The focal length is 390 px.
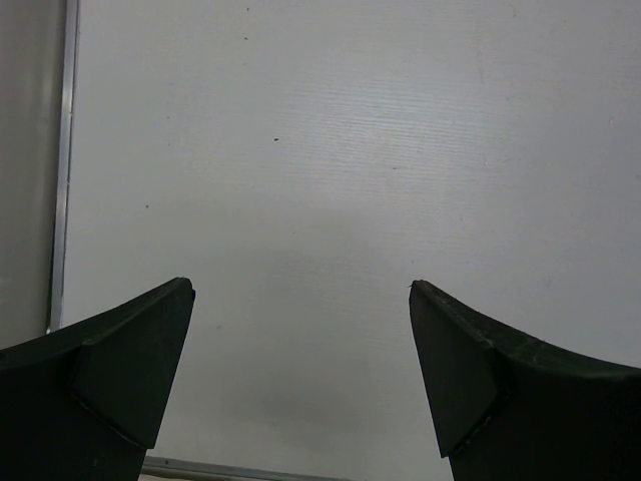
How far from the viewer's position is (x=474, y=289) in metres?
0.35

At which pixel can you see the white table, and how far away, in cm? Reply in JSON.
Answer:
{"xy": [351, 149], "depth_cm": 35.4}

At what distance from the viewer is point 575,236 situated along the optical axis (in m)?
0.35

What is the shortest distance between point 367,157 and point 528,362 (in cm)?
29.9

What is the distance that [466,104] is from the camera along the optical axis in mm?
346

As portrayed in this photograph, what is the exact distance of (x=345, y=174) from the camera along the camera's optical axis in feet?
1.17

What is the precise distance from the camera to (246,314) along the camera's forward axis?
367 millimetres

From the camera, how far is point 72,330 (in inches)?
3.73

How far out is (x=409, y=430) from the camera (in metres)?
0.36

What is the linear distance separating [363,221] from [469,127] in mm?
125

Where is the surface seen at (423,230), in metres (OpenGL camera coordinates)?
(0.099, 0.012, -0.354)

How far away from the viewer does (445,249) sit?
35.3 centimetres

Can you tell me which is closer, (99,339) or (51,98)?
(99,339)

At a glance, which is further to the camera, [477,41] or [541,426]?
[477,41]

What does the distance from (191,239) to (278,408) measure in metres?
0.18

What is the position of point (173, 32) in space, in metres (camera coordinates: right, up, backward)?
(-0.128, 0.194, -0.357)

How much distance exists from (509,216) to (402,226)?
95 millimetres

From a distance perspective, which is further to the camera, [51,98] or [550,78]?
[51,98]
